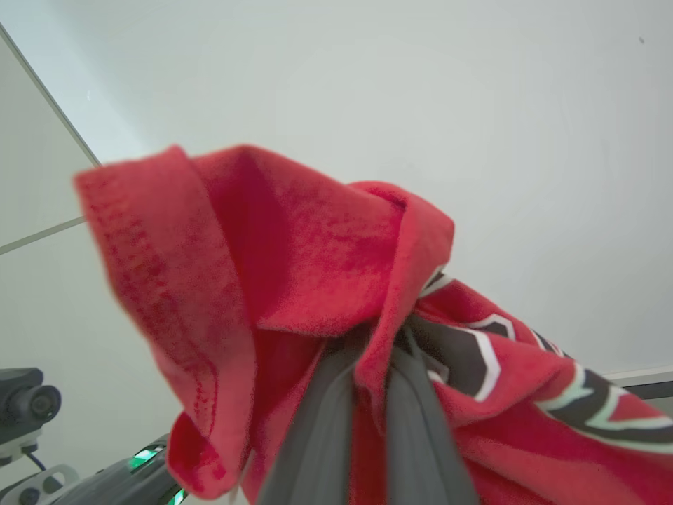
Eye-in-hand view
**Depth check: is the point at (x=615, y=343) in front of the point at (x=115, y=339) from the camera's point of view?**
Yes

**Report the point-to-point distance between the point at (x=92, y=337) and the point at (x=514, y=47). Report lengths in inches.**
33.8

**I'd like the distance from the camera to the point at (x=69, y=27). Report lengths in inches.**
22.9

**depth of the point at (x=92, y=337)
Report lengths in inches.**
26.6

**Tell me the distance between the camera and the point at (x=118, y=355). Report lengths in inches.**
26.8

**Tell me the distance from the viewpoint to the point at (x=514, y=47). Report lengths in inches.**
18.2

